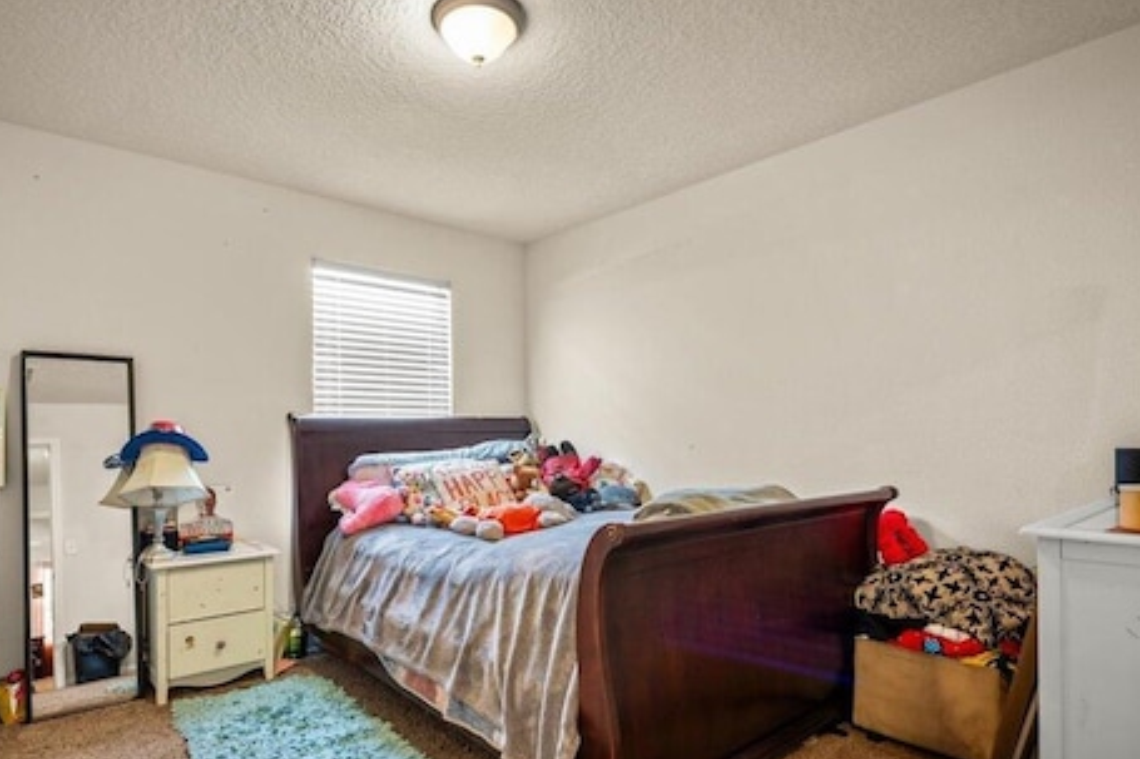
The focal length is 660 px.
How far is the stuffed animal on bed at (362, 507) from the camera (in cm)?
330.3
